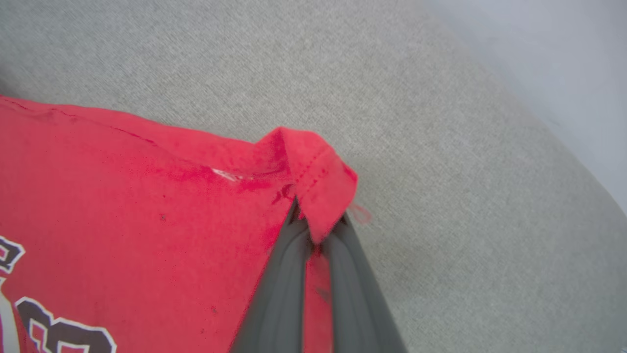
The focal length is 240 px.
ok so the surface at 92,285 and the surface at 438,316, which one is further away from the camera in this shot
Return JSON. Answer: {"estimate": "surface at 438,316"}
For this image, is the camera closer to the surface at 366,129 or not, when compared with the surface at 194,230? Return JSON. Answer: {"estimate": false}
Hey, which is nearer the camera, the surface at 401,44 or the surface at 51,139? Return JSON. Answer: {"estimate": "surface at 51,139"}
Is the surface at 224,47 nearer than 300 mm to the camera or not? Return JSON. Answer: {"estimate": true}
